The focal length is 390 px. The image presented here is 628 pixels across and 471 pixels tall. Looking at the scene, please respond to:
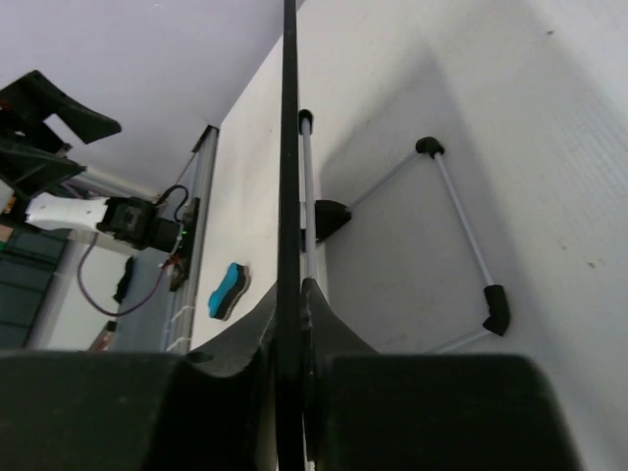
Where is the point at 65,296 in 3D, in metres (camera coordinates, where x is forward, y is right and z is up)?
(2.157, -1.412, -0.315)

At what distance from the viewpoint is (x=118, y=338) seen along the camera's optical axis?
1.018m

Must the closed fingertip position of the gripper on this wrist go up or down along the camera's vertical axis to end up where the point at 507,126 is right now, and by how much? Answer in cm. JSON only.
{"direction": "up", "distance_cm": 8.9}

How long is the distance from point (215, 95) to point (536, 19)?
2.431 ft

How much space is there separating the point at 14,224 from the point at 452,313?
2.720 ft

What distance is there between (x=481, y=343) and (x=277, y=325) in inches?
6.14

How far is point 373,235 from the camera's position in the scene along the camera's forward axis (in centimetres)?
31.1

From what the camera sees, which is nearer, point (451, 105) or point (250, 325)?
point (250, 325)

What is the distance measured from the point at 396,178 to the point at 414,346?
0.136m

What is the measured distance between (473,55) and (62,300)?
8.063ft

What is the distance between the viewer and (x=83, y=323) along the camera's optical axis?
2.174 metres

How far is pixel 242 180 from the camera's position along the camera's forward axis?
24.18 inches

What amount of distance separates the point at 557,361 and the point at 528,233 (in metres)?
0.068

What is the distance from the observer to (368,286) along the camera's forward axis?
0.970ft

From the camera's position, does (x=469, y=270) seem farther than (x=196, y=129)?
No

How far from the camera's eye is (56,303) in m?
2.141

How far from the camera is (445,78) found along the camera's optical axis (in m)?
0.303

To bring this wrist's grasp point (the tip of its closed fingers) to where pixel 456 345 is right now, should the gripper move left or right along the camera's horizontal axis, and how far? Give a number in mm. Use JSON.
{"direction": "right", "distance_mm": 88}

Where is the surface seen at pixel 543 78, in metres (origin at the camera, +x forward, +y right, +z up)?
(0.231, 0.139, 0.098)

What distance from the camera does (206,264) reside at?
62.0cm

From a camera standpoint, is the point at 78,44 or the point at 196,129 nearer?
the point at 78,44

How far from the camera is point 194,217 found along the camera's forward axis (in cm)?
74.3

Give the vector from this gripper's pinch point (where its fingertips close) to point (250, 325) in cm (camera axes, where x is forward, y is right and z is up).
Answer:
(-5.5, -0.9, -0.4)

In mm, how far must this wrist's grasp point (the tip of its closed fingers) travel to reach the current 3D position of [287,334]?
61

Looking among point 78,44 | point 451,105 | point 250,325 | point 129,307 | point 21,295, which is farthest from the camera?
point 21,295

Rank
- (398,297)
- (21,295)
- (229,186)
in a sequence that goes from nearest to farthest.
(398,297), (229,186), (21,295)

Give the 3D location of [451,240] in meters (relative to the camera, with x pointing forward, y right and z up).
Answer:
(0.246, 0.088, 0.000)
